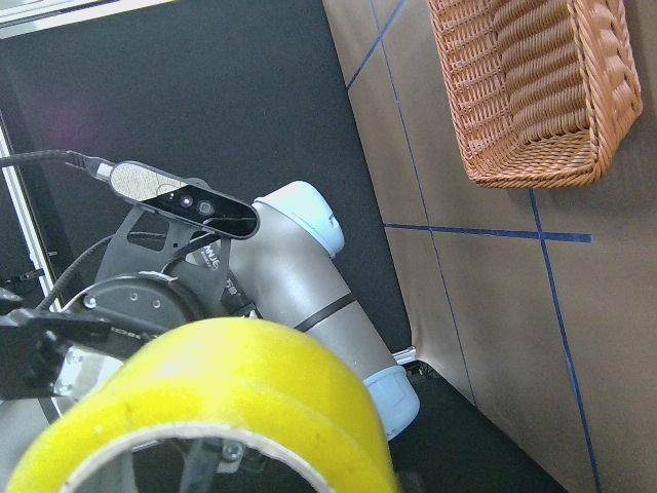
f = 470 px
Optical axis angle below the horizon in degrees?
6
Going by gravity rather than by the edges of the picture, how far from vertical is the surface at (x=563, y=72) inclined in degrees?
86
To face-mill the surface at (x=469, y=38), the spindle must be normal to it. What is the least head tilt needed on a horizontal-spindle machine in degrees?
25
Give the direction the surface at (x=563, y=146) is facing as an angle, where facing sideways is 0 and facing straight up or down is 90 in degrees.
32
